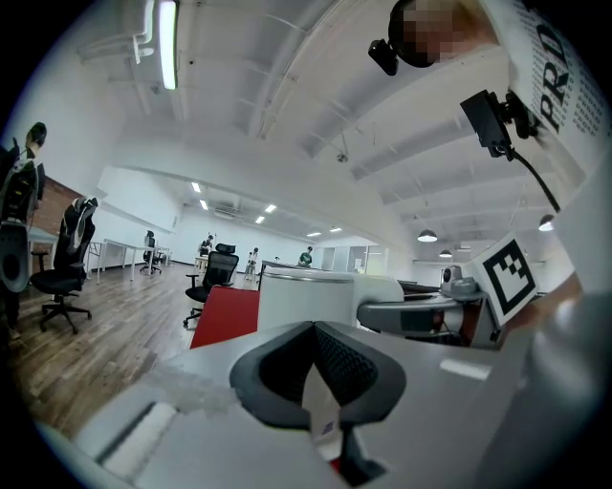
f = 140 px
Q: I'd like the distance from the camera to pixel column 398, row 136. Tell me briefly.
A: The distance between the lens and pixel column 398, row 136 is 199.7 centimeters.
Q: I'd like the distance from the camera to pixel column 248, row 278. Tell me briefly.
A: The distance between the lens and pixel column 248, row 278 is 468.2 centimeters.
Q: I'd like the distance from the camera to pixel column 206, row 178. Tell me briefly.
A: The distance between the lens and pixel column 206, row 178 is 192.3 centimeters.
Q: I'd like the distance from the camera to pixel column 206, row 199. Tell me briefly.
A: The distance between the lens and pixel column 206, row 199 is 425.7 centimeters.
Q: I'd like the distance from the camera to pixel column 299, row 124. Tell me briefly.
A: The distance between the lens and pixel column 299, row 124 is 210.2 centimeters.
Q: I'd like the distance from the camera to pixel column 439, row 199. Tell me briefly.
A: The distance between the lens and pixel column 439, row 199 is 314.8 centimeters.
